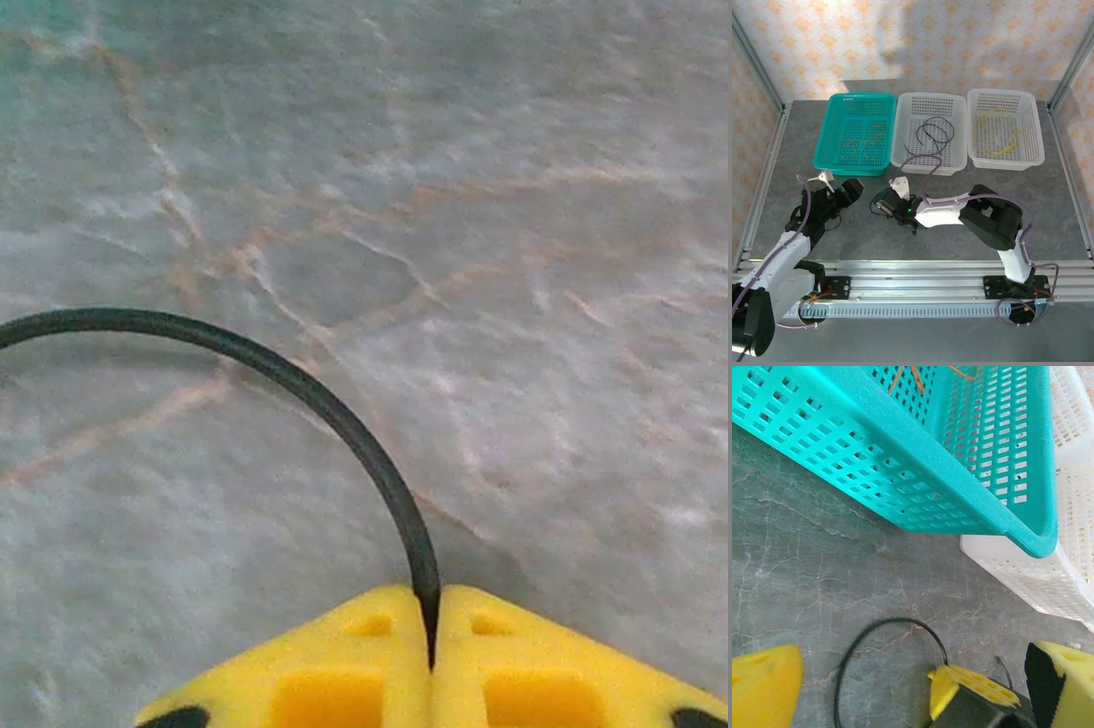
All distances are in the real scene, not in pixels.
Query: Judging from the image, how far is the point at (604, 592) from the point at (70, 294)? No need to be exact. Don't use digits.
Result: Four inches
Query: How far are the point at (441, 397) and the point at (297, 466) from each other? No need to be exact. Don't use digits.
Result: One inch
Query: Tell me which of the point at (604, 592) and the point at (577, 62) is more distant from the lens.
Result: The point at (577, 62)
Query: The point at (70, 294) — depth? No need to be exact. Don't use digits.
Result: Five inches
